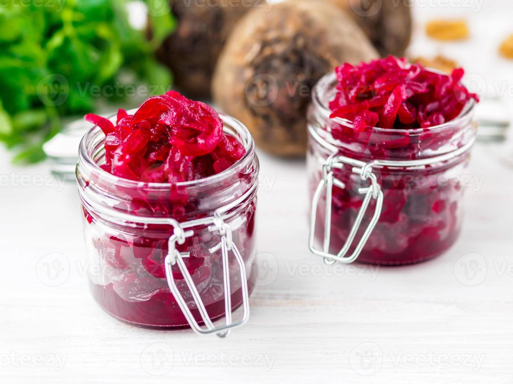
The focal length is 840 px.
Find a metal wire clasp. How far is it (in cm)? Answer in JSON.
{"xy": [190, 282], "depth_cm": 38.6}
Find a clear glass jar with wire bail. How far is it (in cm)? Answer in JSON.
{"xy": [170, 240], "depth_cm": 38.0}
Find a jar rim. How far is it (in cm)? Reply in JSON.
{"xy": [198, 182], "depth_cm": 38.4}
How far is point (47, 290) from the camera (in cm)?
45.2
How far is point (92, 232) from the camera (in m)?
0.415
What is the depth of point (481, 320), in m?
0.434
